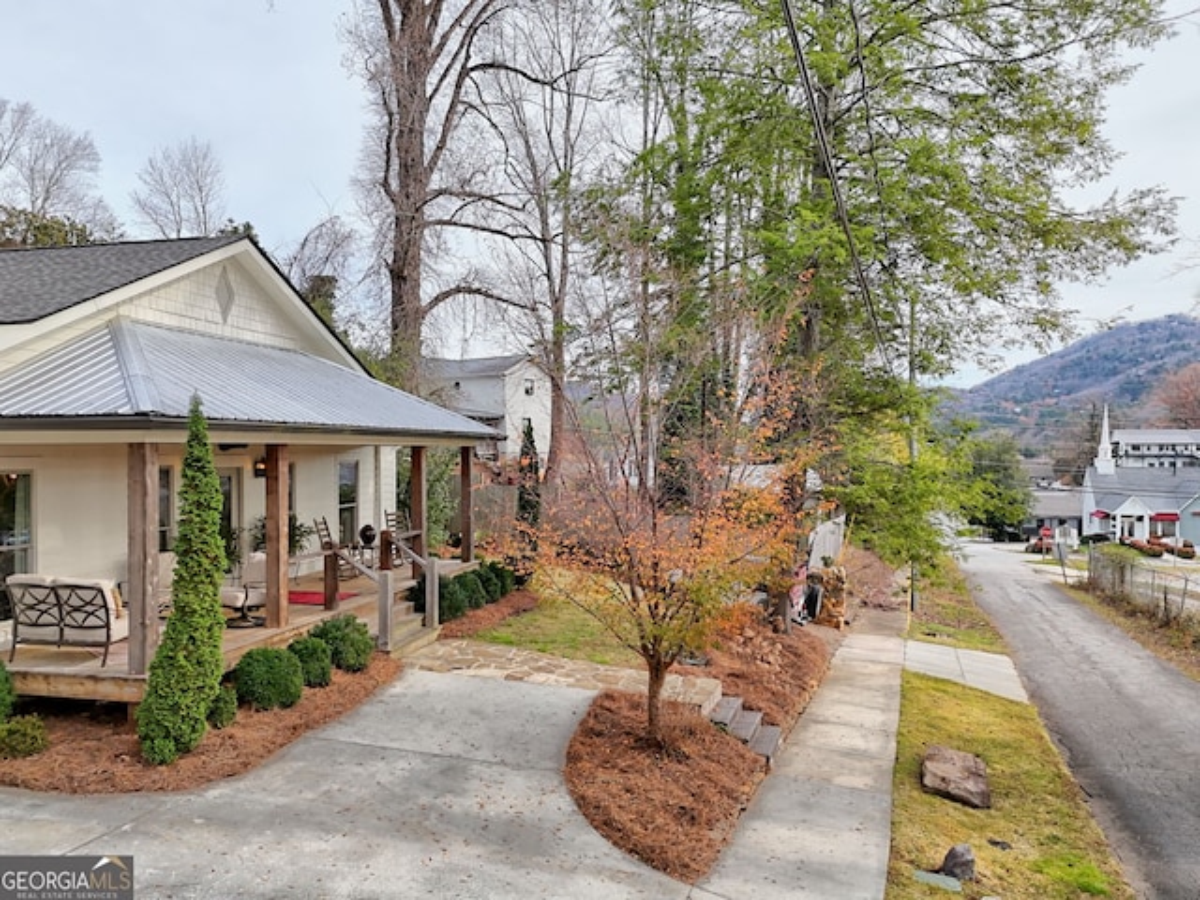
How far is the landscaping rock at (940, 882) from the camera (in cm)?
592.6
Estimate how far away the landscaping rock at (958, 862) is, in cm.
610.9
